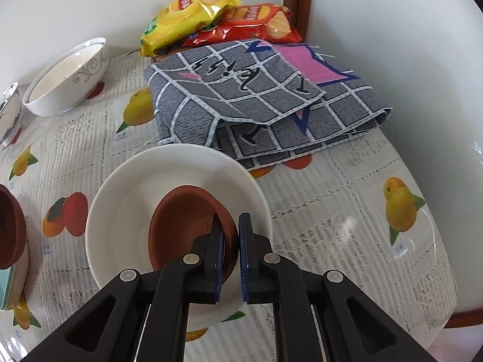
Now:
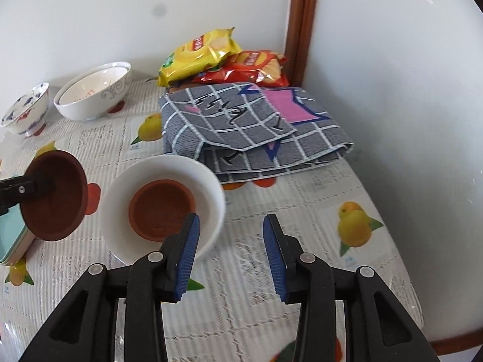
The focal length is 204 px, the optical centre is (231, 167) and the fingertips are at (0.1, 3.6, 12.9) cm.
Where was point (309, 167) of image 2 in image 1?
[347, 138]
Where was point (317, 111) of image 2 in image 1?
[342, 69]
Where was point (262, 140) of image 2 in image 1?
[289, 107]
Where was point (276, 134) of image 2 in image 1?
[304, 98]
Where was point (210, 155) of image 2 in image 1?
[225, 134]
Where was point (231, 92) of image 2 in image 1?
[236, 51]
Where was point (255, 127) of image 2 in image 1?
[275, 91]
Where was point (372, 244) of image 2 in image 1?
[417, 226]
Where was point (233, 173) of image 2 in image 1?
[260, 155]
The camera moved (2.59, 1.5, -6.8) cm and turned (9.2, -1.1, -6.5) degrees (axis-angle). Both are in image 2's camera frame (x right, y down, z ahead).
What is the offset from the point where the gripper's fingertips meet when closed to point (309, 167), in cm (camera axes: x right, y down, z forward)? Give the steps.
Match in image 1: (347, 138)
Lens distortion: too large to triangulate
Depth ≈ 27.0 cm
Right of the camera ≈ 10.9 cm
Down from the camera ≈ -0.1 cm
From the fingertips = (right, down, depth) - fingertips = (10.9, -0.1, 27.0) - (0.1, 3.6, 12.9) = (10.8, -3.7, 14.1) cm
Between the fingers? no
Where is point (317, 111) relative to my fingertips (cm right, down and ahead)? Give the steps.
Match in image 1: (342, 69)
Lens distortion: too large to triangulate
Depth ≈ 31.1 cm
Right of the camera ≈ 14.4 cm
Down from the camera ≈ -9.5 cm
From the fingertips = (right, down, depth) - fingertips = (14.4, -9.5, 31.1) - (0.1, 3.6, 12.9) = (14.3, -13.1, 18.2) cm
Between the fingers? no
